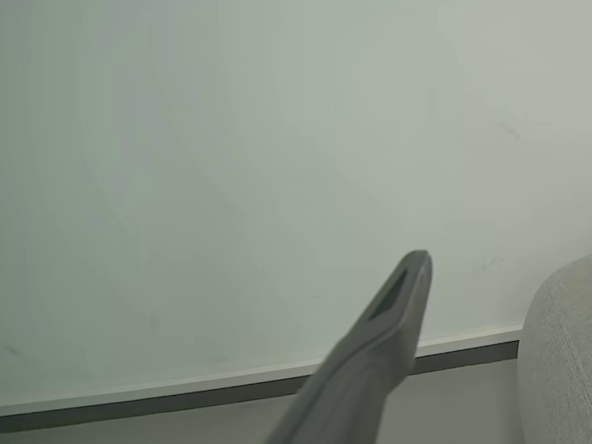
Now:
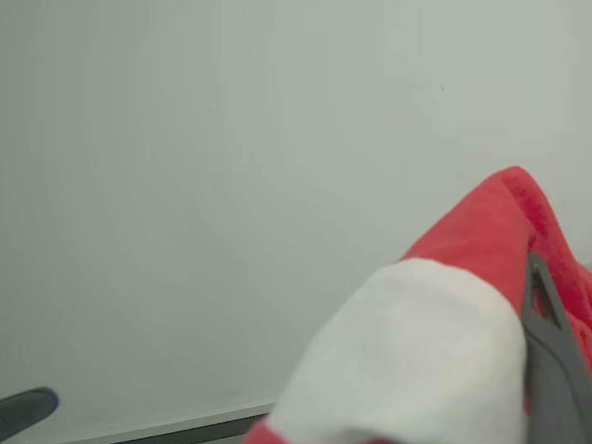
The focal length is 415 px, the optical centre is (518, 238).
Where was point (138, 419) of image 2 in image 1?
[111, 382]
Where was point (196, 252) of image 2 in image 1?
[175, 195]
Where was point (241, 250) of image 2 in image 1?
[228, 196]
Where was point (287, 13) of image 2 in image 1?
out of view
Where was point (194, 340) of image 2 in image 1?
[173, 297]
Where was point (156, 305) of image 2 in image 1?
[128, 255]
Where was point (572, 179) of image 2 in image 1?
out of view
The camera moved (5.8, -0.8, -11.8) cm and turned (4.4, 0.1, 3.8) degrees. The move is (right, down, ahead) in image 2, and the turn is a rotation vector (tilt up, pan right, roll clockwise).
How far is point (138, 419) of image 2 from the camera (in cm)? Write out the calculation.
Same point in image 1: (111, 382)
Lens distortion: too large to triangulate
Depth by eye ≈ 79.2 cm
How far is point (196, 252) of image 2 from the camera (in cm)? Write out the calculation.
Same point in image 1: (175, 195)
Lens distortion: too large to triangulate
Depth by eye ≈ 70.3 cm
